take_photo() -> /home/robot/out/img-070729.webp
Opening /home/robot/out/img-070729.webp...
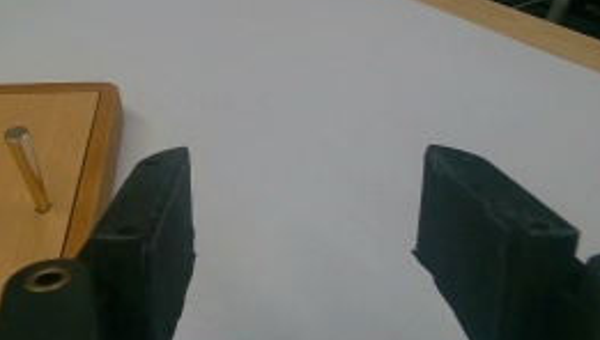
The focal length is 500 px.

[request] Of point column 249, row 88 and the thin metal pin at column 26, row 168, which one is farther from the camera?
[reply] The more distant is point column 249, row 88.
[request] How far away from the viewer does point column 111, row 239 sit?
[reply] Roughly 67 mm from the viewpoint.
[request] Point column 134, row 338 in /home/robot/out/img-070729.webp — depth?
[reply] The camera is 72 mm from point column 134, row 338 in /home/robot/out/img-070729.webp.
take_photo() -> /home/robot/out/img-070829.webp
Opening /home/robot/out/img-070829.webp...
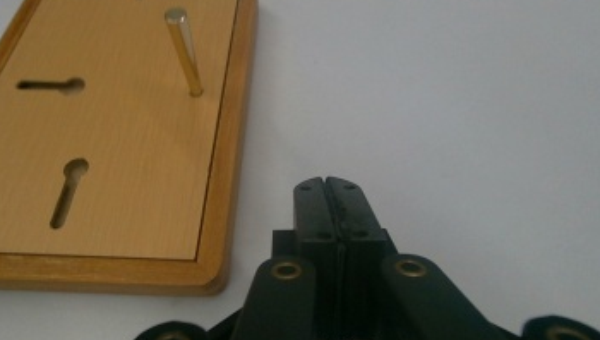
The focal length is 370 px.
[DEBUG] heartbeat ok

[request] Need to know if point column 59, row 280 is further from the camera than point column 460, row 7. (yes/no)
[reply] no
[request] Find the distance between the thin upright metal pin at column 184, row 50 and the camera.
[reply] The camera is 144 mm from the thin upright metal pin at column 184, row 50.
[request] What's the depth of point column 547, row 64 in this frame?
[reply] Roughly 213 mm.
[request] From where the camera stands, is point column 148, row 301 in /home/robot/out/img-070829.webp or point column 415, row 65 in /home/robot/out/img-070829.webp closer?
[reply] Looks like point column 148, row 301 in /home/robot/out/img-070829.webp.
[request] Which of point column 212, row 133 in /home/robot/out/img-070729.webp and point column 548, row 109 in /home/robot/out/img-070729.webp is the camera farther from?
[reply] Probably point column 548, row 109 in /home/robot/out/img-070729.webp.
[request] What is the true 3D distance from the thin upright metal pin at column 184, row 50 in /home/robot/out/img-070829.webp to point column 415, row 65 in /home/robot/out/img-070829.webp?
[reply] 127 mm or so.
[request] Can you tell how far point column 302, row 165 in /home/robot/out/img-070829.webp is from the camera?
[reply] 175 mm or so.
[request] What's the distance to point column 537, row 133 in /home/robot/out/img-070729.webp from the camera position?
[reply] 294 mm from the camera.
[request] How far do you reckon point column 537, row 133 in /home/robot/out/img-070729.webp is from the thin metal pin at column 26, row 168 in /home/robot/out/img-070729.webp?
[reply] Estimated: 264 mm.
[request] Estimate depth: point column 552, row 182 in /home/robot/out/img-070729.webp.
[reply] Roughly 268 mm.
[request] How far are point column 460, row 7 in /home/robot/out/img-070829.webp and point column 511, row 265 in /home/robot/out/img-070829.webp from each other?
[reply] Just about 162 mm.
